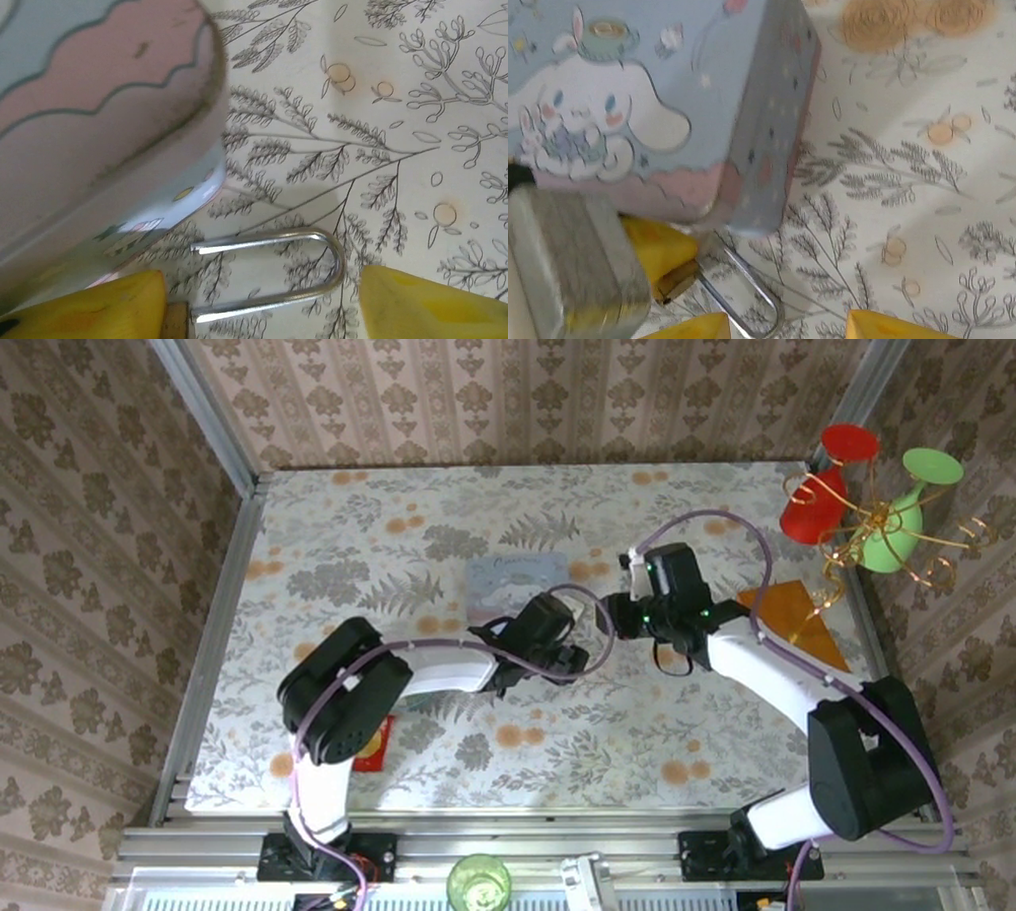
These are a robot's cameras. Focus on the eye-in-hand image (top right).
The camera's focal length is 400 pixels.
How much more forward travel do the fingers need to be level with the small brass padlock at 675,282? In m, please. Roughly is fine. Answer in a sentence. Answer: The axial distance from the jaws to the small brass padlock at 675,282 is 0.10 m.
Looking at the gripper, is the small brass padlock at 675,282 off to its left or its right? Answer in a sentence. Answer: To line up with the small brass padlock at 675,282, the gripper must shift left.
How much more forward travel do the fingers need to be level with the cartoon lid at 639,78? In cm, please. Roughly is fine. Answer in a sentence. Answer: The axial distance from the jaws to the cartoon lid at 639,78 is 11 cm.
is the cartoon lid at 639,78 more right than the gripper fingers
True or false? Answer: false
